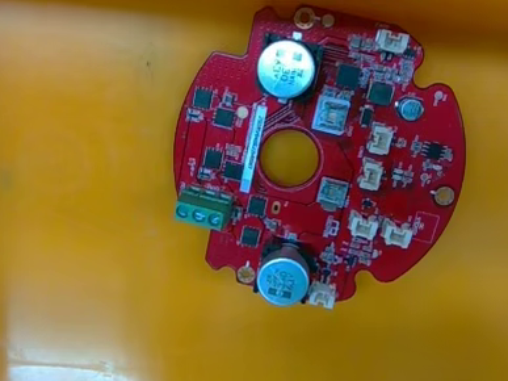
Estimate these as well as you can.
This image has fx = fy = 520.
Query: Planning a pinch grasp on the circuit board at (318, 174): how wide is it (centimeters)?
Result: approx. 9.1 cm
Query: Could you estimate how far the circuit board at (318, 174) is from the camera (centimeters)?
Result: approx. 16.2 cm
